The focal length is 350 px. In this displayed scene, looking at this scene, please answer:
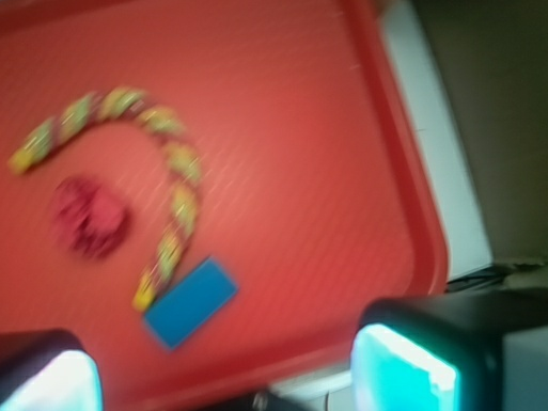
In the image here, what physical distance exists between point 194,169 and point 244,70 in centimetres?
8.1

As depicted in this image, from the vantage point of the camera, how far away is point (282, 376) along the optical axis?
22.6 cm

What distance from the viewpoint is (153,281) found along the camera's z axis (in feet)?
0.722

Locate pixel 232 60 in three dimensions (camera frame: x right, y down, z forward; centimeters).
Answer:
(-2.9, -10.5, 25.6)

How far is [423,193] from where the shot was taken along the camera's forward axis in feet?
0.841

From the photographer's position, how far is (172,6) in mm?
252

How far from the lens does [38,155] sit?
0.218 meters

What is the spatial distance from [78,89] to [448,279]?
30.1cm

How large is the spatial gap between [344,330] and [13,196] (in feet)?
0.806

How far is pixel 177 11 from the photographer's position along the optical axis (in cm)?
25.2

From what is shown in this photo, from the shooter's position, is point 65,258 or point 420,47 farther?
point 420,47

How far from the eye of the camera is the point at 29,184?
219 mm

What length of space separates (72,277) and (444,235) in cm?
25.8

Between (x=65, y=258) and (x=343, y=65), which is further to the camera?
(x=343, y=65)

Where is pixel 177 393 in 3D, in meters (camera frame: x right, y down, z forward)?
(-0.061, 0.122, 0.214)

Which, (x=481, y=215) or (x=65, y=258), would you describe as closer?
(x=65, y=258)

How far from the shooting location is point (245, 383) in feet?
0.723

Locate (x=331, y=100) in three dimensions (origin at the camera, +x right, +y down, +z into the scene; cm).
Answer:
(4.2, -7.6, 26.6)

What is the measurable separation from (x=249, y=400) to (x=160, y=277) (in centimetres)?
9.9

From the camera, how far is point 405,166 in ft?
0.850

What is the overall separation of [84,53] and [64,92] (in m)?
0.032
